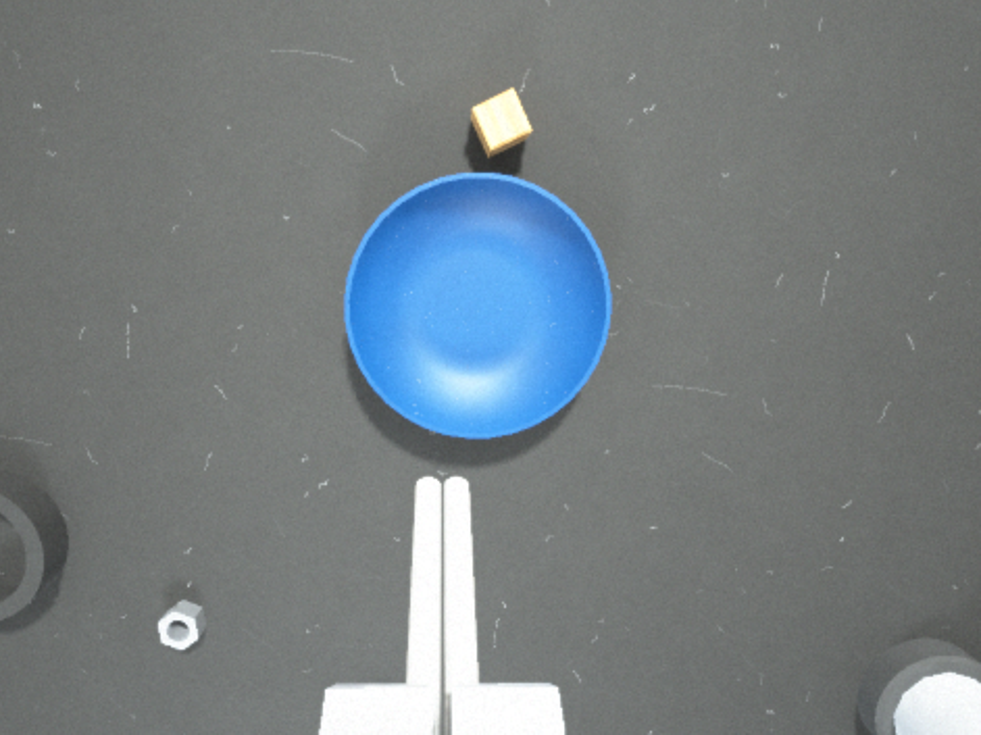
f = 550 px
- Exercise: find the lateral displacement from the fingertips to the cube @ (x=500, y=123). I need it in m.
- Right 0.034m
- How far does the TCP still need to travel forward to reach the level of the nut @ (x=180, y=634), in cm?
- 11.9cm
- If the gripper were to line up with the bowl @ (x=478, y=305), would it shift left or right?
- Right
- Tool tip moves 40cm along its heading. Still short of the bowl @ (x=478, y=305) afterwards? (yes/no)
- No
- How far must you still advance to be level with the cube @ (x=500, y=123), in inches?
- 10.0in
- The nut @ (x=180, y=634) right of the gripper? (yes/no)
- No
